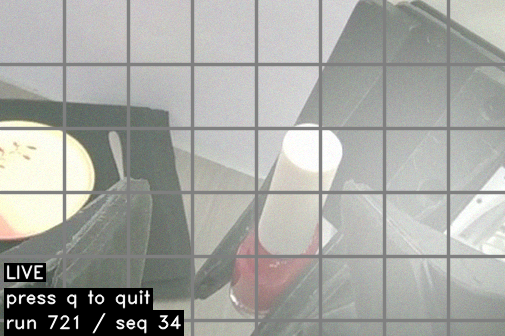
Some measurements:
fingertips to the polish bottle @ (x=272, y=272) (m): 0.027
